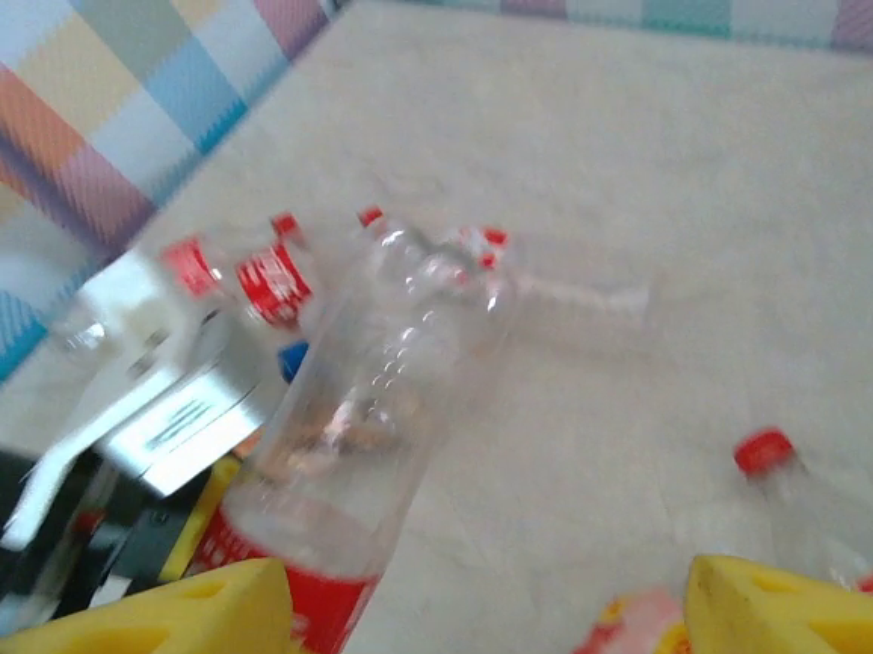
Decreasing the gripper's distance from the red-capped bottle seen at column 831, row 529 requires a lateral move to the right.
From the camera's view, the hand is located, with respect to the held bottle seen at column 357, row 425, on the right.
